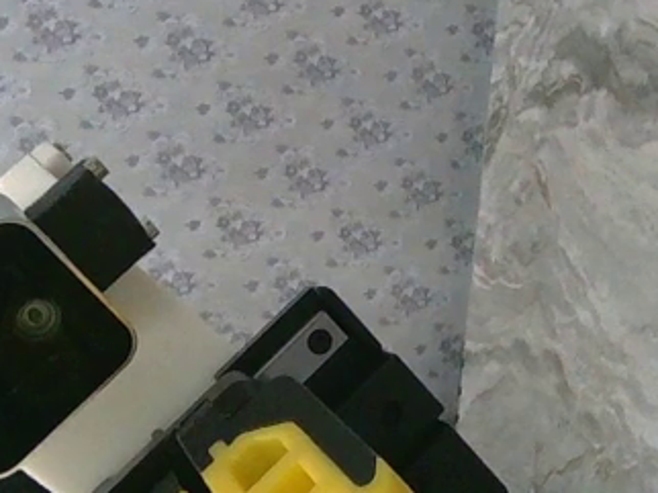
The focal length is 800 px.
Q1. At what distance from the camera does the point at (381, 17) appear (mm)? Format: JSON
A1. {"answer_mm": 821}

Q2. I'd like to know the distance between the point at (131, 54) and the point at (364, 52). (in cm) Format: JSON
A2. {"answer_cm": 23.3}

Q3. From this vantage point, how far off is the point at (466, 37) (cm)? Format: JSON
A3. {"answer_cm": 85.0}

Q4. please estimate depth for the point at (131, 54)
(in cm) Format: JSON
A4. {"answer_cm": 75.2}

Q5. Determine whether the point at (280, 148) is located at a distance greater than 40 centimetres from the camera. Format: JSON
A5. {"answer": true}

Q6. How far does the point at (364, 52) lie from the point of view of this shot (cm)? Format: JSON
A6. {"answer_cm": 82.0}

